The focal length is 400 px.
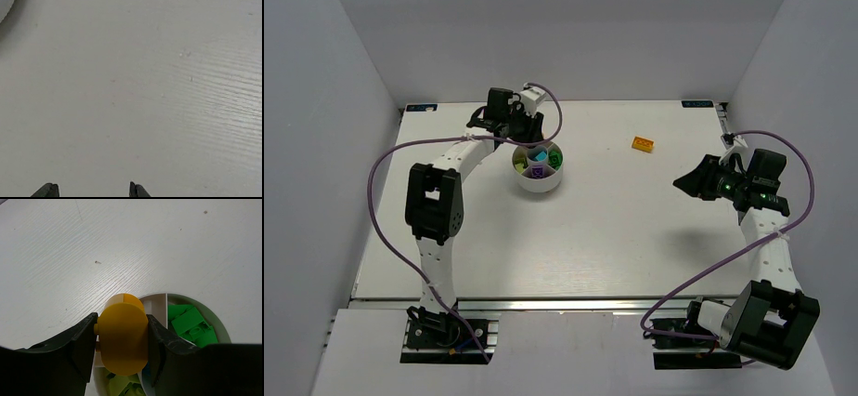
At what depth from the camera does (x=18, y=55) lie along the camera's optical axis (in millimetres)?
452

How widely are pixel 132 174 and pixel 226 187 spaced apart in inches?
3.29

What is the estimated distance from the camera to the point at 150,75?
0.36 metres

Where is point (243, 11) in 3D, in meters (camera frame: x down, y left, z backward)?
(-0.069, -0.090, -0.334)

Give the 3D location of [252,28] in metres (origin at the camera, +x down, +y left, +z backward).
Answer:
(-0.054, -0.096, -0.327)

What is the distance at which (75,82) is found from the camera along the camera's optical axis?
402 mm

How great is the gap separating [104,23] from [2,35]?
0.475ft

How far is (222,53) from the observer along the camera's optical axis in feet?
1.09

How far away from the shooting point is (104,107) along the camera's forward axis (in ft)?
1.24

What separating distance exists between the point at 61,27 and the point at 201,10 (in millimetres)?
154

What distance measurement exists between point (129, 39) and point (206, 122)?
11.3 centimetres

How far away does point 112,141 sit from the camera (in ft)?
1.20

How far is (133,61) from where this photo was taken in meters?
0.37

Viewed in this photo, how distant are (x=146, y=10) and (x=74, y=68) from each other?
0.09 metres

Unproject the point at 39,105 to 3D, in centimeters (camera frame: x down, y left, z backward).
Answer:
(0.8, 9.7, -41.9)

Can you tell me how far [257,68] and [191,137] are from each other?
7.5 cm

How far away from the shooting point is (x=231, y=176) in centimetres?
30.5

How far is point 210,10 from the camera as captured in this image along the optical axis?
348 millimetres
